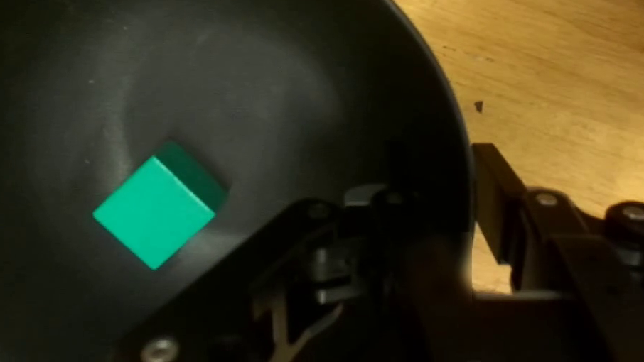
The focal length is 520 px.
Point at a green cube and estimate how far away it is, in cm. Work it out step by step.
Location: (160, 208)
Edge pixels: (123, 244), (201, 167)
Span in the image = sqrt((201 - 123)^2 + (244 - 167)^2) = 110 px
Physical span ≈ 3.8 cm
Depth = focal length * physical span / span in the image = 520 * 3.8 / 110 = 18.0 cm
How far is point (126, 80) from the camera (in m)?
0.189
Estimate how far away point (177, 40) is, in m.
0.186
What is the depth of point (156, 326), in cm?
8.5
